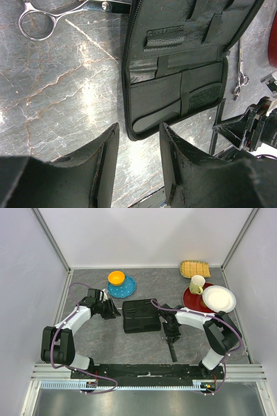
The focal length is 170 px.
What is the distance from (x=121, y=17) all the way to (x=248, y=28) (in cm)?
28.7

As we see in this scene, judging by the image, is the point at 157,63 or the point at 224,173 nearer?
the point at 224,173

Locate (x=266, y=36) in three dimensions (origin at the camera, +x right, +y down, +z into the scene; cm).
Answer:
(28.9, -15.8, 38.8)

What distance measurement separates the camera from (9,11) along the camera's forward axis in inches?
5.10

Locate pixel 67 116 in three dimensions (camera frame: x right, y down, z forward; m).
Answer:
(-0.083, 0.013, 0.190)

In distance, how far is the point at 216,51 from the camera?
28.3 centimetres

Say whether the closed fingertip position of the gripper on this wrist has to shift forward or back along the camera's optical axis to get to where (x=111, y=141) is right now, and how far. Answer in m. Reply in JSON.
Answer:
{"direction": "back", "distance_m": 0.042}

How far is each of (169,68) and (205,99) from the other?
0.12 meters

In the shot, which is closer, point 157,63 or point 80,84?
point 80,84

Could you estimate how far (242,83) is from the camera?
1.326ft

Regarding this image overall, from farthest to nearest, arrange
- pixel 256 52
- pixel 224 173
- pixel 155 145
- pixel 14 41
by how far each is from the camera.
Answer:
pixel 256 52, pixel 155 145, pixel 14 41, pixel 224 173

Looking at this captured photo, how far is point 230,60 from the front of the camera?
13.41 inches

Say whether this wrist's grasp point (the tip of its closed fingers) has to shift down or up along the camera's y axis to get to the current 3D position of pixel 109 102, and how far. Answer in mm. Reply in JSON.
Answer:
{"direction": "up", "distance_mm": 21}

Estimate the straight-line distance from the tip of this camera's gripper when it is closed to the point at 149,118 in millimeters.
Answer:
106

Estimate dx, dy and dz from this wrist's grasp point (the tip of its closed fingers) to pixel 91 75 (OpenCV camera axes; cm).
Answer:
(-5.3, -5.0, 3.8)

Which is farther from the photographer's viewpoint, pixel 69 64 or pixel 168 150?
pixel 69 64

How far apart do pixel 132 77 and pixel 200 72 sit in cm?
13.5

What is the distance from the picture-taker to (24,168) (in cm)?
3.3

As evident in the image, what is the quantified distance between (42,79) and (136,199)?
0.30 meters

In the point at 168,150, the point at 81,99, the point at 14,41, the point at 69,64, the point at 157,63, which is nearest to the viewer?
the point at 168,150

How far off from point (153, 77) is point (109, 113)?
76 mm

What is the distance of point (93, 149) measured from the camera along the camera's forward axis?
0.09m

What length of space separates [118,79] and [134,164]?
16.0 cm

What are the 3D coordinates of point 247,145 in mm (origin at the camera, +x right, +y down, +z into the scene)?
(214, 82, 339)

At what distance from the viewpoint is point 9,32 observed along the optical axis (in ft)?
0.44

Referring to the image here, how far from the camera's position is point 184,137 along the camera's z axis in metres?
0.35

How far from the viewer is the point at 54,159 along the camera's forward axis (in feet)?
0.66
